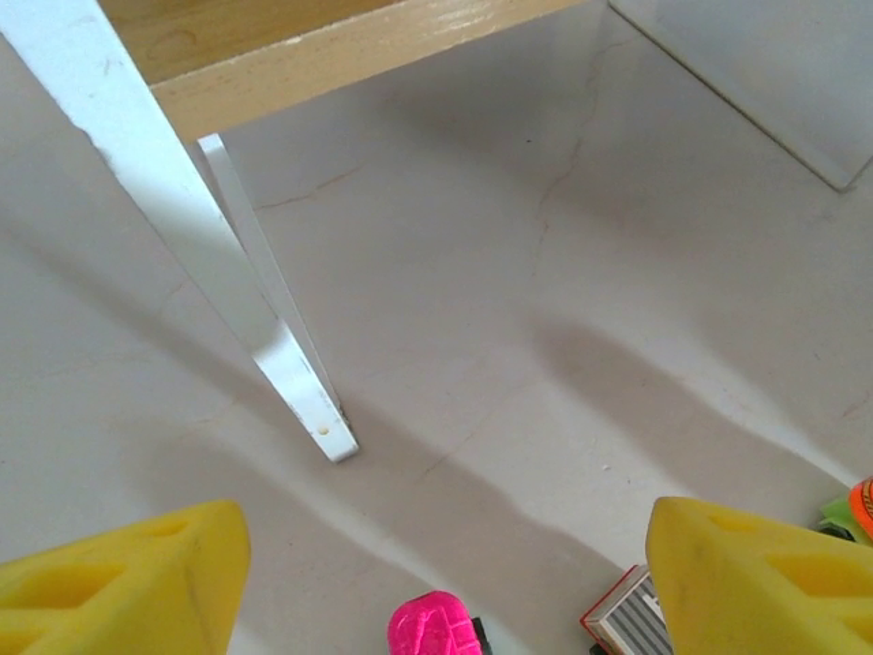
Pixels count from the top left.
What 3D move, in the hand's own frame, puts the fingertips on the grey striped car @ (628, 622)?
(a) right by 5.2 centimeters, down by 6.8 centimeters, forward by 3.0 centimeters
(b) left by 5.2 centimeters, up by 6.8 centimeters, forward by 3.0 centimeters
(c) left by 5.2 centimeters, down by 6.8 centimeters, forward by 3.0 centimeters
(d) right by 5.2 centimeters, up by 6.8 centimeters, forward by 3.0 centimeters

(a) right by 5.2 centimeters, down by 6.8 centimeters, forward by 3.0 centimeters

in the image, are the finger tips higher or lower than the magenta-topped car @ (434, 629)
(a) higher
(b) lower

(a) higher

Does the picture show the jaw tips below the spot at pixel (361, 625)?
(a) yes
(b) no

(b) no

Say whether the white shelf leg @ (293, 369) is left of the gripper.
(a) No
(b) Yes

(b) Yes

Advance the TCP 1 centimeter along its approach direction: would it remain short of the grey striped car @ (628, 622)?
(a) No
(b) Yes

(b) Yes

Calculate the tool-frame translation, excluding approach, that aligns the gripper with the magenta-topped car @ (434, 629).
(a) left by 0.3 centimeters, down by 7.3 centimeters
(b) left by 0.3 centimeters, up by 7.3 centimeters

(a) left by 0.3 centimeters, down by 7.3 centimeters

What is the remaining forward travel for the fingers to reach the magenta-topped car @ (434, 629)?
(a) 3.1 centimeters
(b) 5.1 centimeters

(a) 3.1 centimeters

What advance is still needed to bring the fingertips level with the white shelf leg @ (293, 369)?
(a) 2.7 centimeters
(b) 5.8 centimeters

(b) 5.8 centimeters

